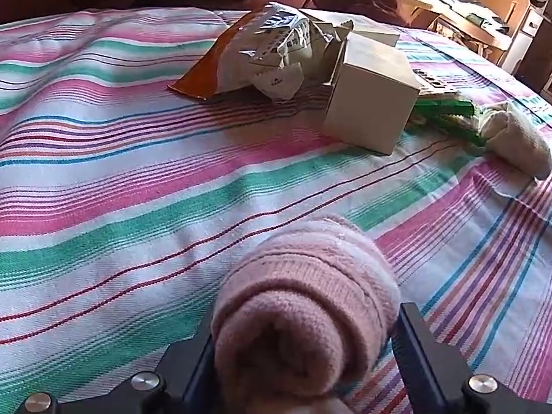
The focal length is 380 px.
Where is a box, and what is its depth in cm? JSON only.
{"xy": [371, 100], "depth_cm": 22.3}
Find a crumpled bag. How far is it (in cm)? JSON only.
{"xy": [260, 51], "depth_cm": 21.6}
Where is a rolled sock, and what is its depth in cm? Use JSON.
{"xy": [309, 321], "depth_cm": 8.6}
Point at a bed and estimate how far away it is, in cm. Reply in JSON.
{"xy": [75, 172], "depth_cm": 14.8}
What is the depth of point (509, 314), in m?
0.161
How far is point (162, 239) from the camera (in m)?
0.139
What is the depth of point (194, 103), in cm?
22.6
